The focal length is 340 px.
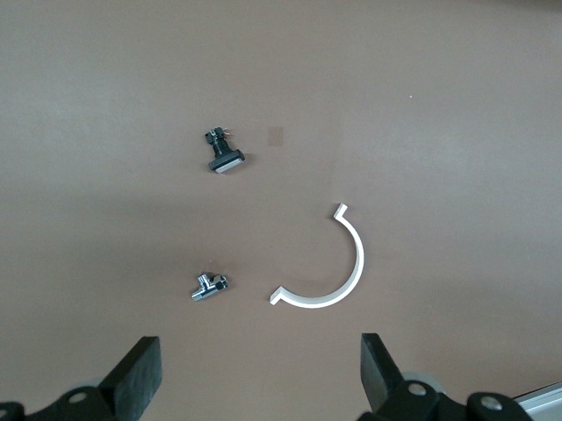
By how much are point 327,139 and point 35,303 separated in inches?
21.60

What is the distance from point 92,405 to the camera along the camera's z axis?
10.0 centimetres

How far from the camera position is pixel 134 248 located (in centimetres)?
54.7

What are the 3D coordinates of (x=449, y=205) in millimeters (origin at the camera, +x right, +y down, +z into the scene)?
(261, -14, 535)

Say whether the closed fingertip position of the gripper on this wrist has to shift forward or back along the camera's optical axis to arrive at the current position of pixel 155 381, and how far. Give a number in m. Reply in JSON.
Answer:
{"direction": "back", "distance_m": 0.020}

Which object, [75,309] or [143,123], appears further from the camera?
[75,309]

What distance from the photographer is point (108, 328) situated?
0.56 m

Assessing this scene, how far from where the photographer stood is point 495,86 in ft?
1.68

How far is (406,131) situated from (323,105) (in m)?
0.13

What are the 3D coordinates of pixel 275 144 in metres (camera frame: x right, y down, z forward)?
(-0.013, -0.108, 0.524)

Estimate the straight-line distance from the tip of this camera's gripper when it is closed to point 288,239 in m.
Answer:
0.38

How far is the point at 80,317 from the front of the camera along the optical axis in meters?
0.56

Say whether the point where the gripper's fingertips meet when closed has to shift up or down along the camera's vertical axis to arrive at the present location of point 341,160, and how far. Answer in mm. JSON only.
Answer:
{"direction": "up", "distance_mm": 145}

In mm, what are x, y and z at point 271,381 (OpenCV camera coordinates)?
(-20, 284, 576)

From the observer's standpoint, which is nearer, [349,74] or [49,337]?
[349,74]

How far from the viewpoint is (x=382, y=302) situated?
55.7cm

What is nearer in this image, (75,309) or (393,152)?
(393,152)

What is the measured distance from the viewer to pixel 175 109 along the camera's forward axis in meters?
0.52

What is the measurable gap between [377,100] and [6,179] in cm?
59.3

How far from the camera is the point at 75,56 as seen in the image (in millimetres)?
509

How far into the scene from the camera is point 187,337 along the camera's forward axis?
56.7cm

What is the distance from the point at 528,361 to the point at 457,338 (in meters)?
0.13

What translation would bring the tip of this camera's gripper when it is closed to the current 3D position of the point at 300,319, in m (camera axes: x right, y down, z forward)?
(0.038, 0.112, 0.397)

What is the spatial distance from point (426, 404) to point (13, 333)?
0.70 m

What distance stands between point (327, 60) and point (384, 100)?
105 millimetres
